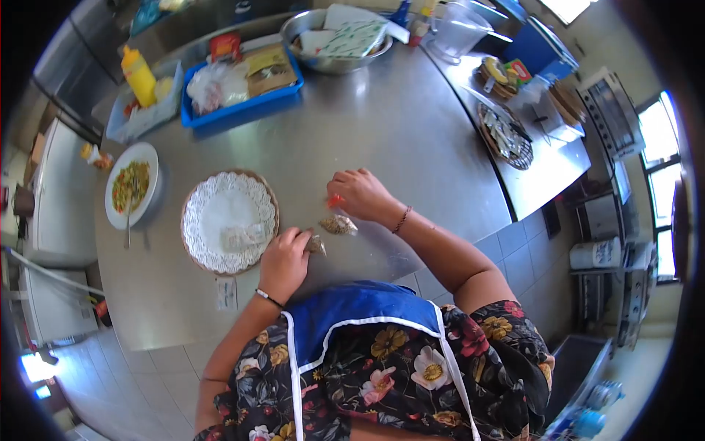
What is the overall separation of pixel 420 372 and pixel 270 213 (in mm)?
368

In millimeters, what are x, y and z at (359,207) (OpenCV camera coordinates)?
(25, -35, 386)

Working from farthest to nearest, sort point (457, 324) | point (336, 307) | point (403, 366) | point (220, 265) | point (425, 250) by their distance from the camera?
point (220, 265), point (425, 250), point (336, 307), point (457, 324), point (403, 366)

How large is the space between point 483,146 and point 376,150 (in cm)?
33.9

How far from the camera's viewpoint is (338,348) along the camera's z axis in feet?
0.727

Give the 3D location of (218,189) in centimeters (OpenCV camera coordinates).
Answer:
(-26.4, -8.0, 42.1)

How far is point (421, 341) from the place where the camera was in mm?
196

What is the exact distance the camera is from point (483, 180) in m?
0.530

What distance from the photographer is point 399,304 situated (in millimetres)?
228

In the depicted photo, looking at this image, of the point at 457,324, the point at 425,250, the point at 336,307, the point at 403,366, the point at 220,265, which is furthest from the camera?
the point at 220,265

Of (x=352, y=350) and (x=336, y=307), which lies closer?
(x=352, y=350)

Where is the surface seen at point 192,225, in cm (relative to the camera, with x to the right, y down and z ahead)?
(-31.7, -0.4, 39.8)

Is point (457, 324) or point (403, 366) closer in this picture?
point (403, 366)

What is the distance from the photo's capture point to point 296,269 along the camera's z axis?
0.353m

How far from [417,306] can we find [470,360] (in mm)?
90

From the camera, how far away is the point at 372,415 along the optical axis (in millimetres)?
142

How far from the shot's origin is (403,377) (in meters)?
0.175

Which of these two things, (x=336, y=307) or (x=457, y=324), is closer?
(x=457, y=324)

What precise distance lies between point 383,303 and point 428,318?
0.173 ft

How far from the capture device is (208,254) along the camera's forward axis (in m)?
0.398

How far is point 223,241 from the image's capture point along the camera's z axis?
41.1 centimetres

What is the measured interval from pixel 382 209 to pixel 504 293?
0.767 ft

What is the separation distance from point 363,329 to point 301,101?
570mm
